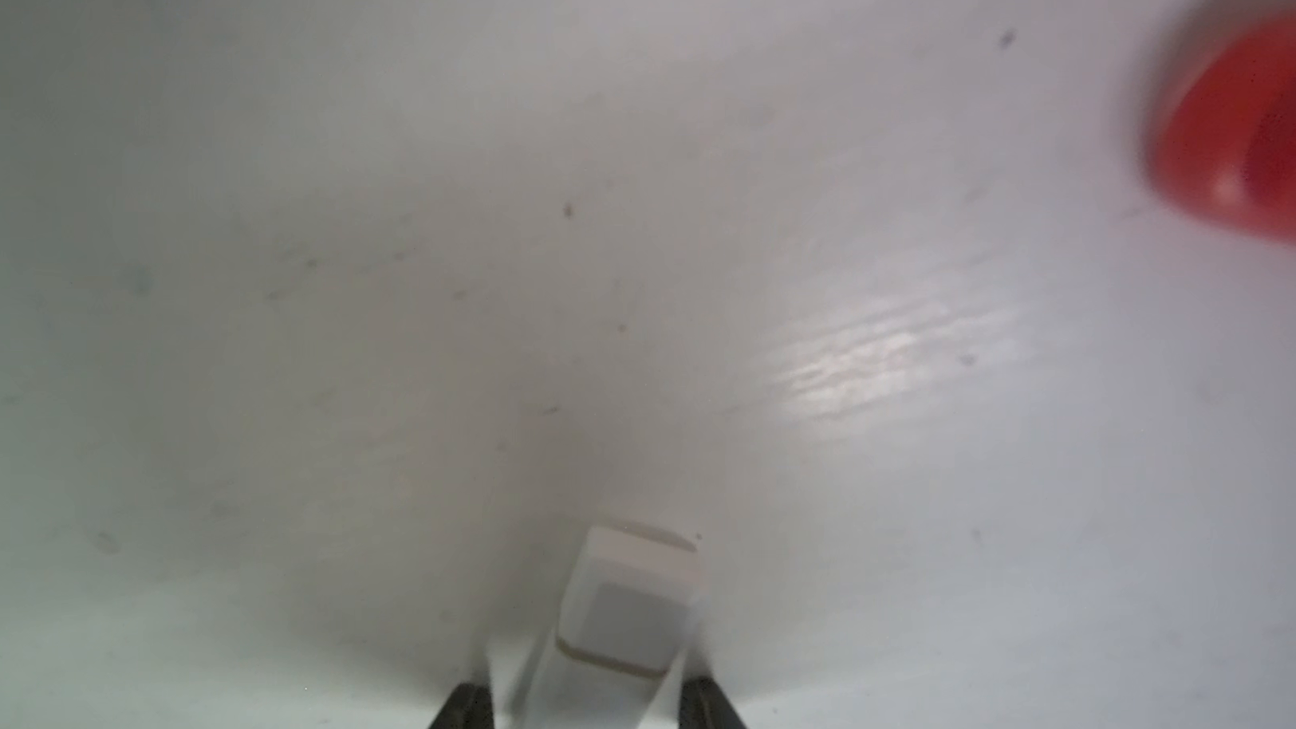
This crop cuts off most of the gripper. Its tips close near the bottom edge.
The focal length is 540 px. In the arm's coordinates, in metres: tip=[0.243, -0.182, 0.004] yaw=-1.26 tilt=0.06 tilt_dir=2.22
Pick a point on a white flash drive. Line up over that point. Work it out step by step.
White flash drive: at (632, 600)
Going straight down, the gripper lands at: (593, 707)
Offset right in the image ~ 0.005 m
Offset up in the image ~ 0.027 m
Image right, in the arm's axes = (cos(yaw), sin(yaw)) = (cos(-1.26), sin(-1.26)) = (0.306, -0.952)
Image up, in the arm's axes = (-sin(yaw), cos(yaw)) = (0.952, 0.306)
Move = offset right * image right + offset up * image up = 0.005 * (0.306, -0.952) + 0.027 * (0.952, 0.306) = (0.027, 0.004) m
New position = tip + move = (0.243, -0.182) + (0.027, 0.004) = (0.270, -0.178) m
Length of the move = sqrt(0.027**2 + 0.004**2) = 0.027 m
Already lined up (within 0.02 m)? 0.027 >= 0.02, so no
